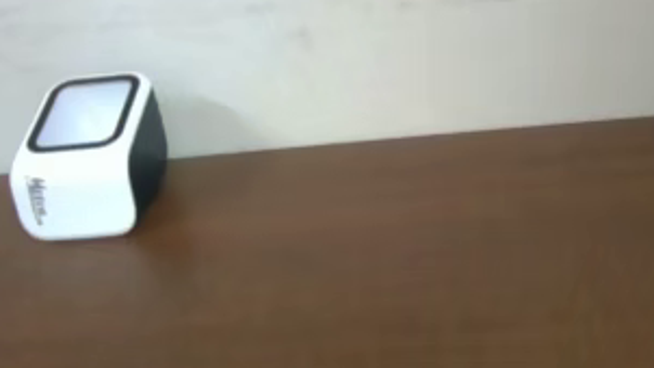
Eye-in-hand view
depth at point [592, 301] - 37.9 cm
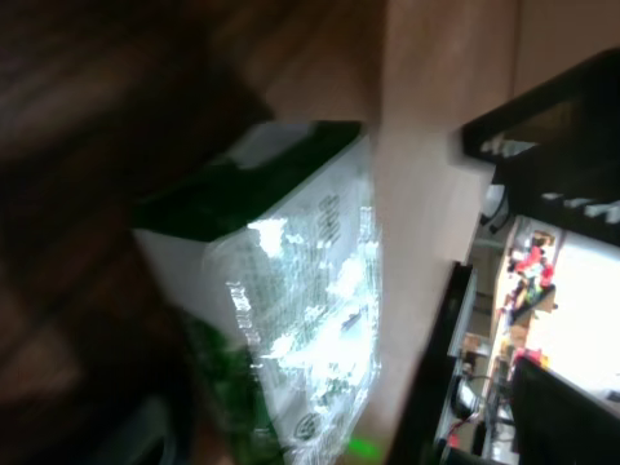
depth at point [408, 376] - 31.7 cm
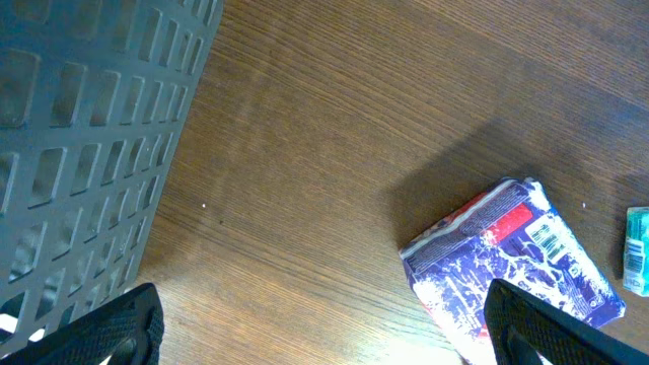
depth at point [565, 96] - 27.8 cm
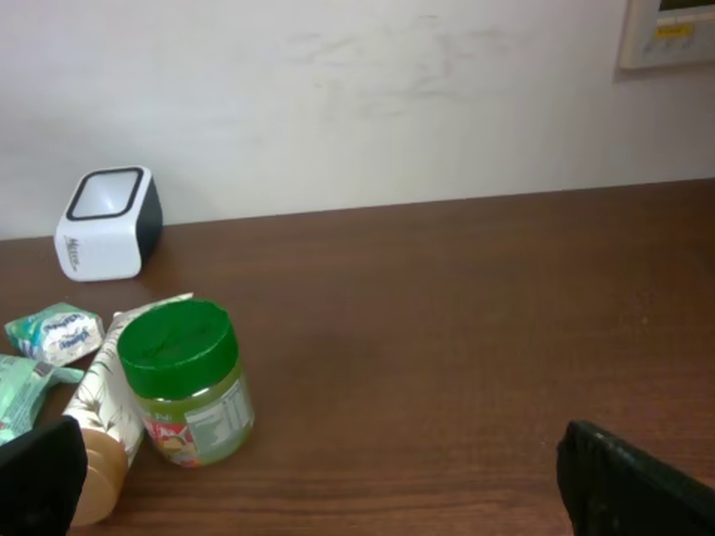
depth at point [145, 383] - 25.6 cm
